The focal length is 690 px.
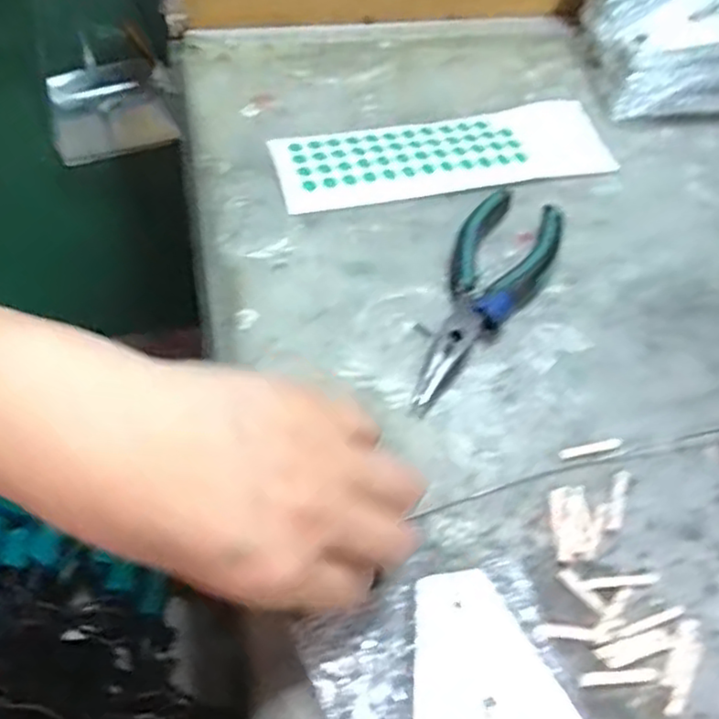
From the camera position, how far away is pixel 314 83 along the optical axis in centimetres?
49.3

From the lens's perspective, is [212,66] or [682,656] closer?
[682,656]

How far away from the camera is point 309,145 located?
445mm

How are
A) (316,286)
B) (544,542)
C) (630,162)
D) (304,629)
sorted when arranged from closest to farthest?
(304,629) → (544,542) → (316,286) → (630,162)

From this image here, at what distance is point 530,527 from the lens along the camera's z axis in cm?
31.0

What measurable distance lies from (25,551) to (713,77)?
0.835 meters

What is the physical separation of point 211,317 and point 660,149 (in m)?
0.335

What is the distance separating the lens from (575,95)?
503 millimetres

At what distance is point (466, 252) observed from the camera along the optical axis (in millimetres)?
380

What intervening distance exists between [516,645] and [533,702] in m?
0.020

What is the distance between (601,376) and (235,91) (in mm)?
312

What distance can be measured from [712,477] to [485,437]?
0.111 metres

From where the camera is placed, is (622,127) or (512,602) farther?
(622,127)

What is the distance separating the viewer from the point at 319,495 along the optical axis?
21.7cm

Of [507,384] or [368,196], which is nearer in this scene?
[507,384]

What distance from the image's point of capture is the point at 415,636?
0.867 ft

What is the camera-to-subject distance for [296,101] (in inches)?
18.77

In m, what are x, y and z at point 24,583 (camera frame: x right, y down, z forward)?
(-0.401, 0.267, 0.826)

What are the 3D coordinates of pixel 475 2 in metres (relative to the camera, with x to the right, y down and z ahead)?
(0.094, -0.291, 0.563)

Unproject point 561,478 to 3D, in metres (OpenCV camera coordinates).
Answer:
(0.094, 0.056, 0.323)

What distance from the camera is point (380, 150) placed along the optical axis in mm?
446

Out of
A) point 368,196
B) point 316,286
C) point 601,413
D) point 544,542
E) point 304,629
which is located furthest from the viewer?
point 368,196

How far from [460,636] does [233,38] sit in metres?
0.443
